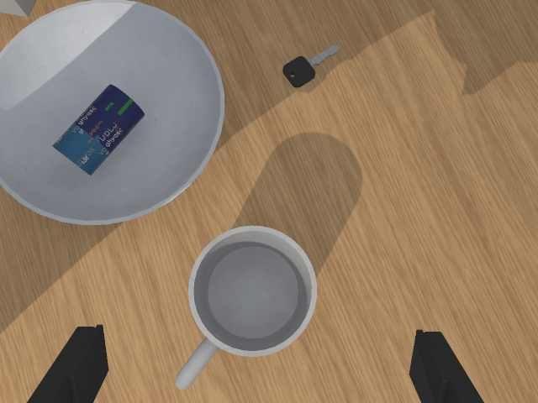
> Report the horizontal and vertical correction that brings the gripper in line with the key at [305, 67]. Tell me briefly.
Shift it 35 millimeters to the right and 81 millimeters up.
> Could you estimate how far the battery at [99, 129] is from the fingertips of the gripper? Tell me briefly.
About 218 millimeters straight-line.
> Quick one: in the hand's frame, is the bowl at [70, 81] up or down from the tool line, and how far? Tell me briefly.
72 millimeters up.
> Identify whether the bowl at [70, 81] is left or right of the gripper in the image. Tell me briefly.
The answer is left.
